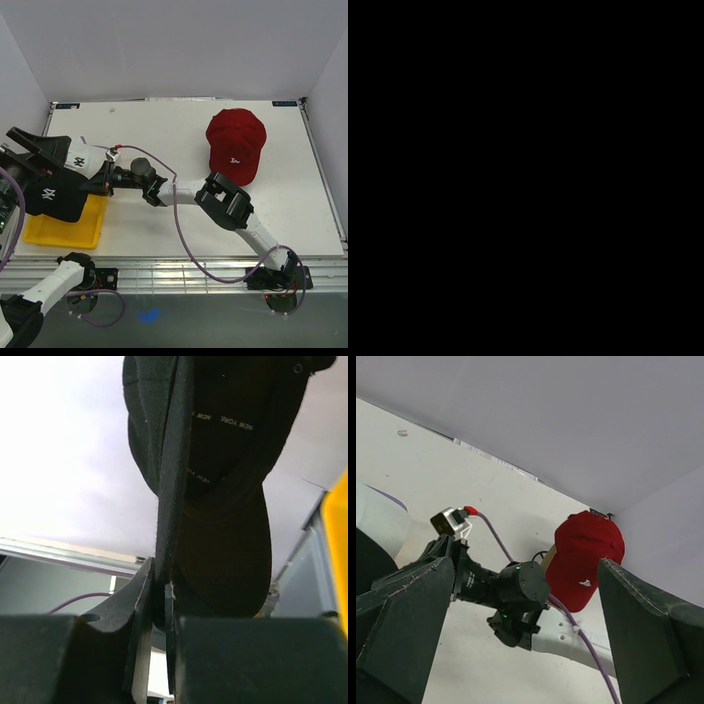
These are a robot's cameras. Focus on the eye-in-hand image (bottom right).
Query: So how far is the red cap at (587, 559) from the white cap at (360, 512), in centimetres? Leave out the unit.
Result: 47.4
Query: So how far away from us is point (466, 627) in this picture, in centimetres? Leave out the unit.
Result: 63.0
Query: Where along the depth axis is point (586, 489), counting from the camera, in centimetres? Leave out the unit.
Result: 110.2
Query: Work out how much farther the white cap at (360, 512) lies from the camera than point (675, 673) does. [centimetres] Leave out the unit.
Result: 43.3
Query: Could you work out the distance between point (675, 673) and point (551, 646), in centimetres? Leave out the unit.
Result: 40.7
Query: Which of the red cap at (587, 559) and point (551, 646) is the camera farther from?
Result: red cap at (587, 559)
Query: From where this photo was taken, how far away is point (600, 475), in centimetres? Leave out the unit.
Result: 103.6
